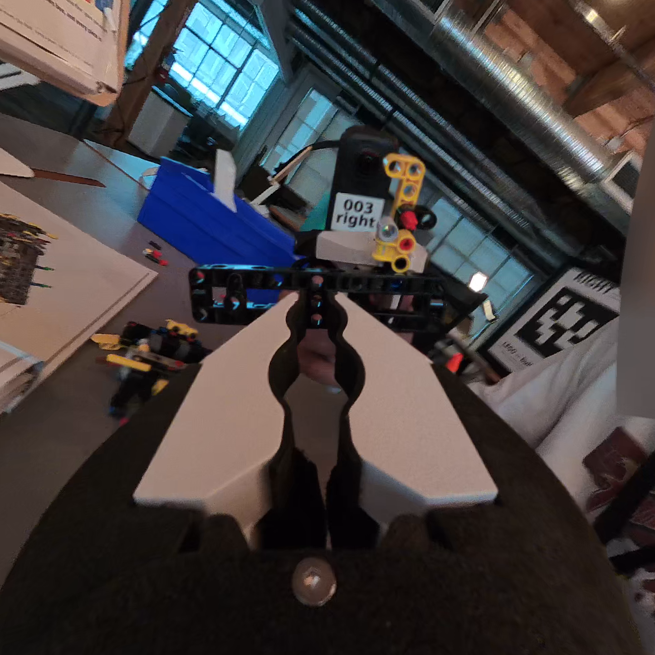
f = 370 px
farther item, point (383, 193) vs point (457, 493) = point (383, 193)
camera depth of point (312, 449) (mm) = 355
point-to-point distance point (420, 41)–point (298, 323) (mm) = 4197
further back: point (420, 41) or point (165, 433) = point (420, 41)
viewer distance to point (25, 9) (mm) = 315
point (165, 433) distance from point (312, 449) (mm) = 296
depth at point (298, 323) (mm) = 119
